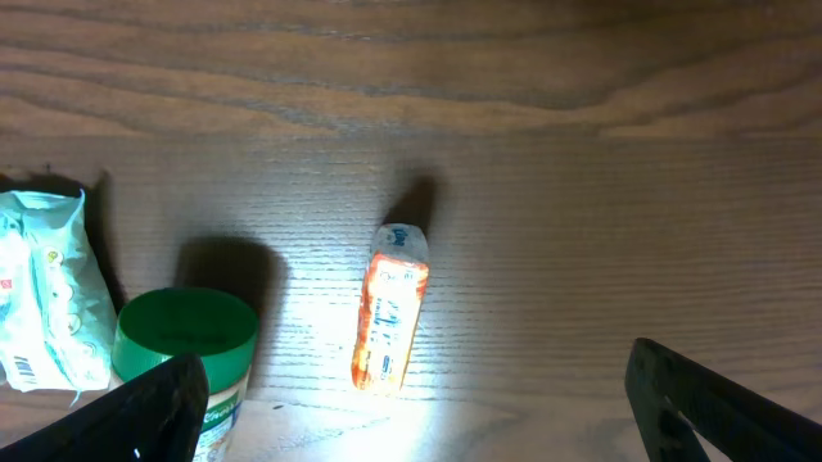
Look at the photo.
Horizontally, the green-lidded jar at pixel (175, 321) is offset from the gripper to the left.
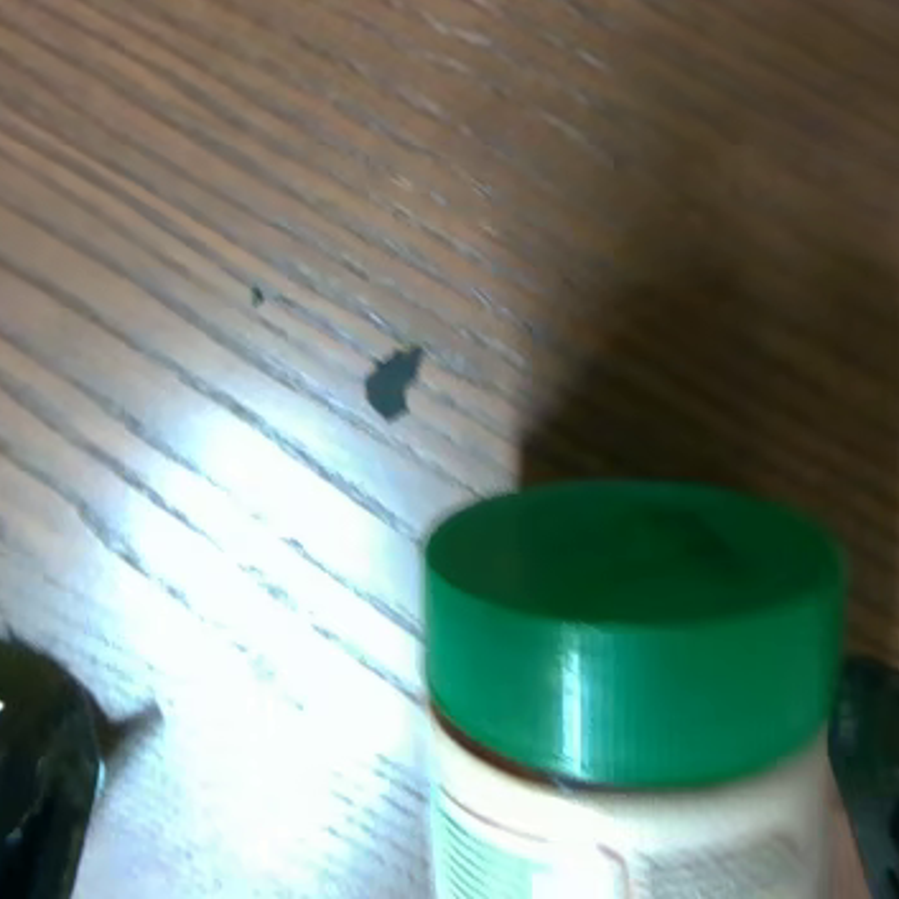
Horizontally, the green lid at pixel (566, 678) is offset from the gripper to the right.
